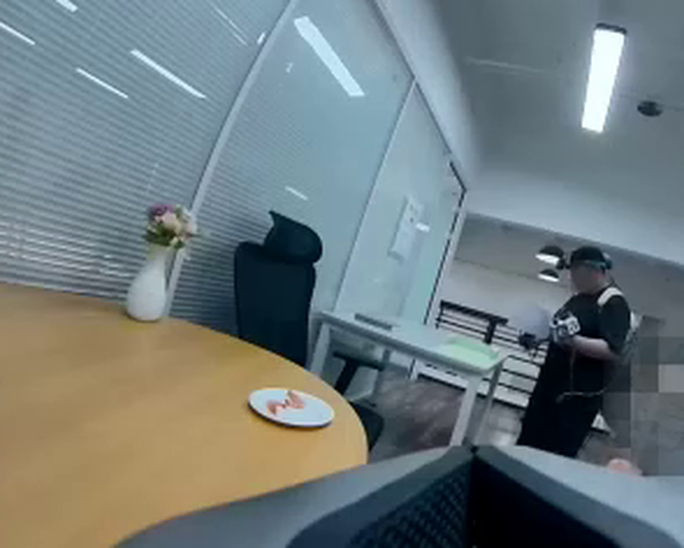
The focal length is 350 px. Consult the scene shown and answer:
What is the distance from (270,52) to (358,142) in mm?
767

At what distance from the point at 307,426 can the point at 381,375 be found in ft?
7.778

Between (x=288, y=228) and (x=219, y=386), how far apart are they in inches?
34.18

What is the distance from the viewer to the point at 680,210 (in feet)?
8.280

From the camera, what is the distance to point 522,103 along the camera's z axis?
334.7 cm

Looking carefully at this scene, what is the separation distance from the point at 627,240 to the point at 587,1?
2.396 metres

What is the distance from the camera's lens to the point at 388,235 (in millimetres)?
2544

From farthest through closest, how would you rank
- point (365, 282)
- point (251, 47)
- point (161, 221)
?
point (365, 282)
point (251, 47)
point (161, 221)

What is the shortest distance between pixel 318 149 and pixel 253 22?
657mm

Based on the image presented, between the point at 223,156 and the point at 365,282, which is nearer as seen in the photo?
the point at 223,156

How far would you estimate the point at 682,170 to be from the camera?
100.46 inches

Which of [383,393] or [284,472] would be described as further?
[383,393]

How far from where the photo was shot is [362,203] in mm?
2149

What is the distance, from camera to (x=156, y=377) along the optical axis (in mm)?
635

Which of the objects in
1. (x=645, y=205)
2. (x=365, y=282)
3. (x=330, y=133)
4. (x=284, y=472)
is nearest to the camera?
(x=284, y=472)

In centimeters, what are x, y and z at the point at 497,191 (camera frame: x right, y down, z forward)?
(175.1, -97.2, 368.3)

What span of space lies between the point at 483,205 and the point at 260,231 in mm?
2978

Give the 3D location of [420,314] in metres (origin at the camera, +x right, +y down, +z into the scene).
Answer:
(0.808, 0.433, 3.593)

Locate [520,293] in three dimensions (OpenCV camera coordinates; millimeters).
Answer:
(2383, 285, 4289)

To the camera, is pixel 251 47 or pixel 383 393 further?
pixel 383 393

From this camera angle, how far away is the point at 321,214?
1869 millimetres

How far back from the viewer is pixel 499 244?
4396mm

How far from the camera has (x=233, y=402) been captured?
0.623 meters
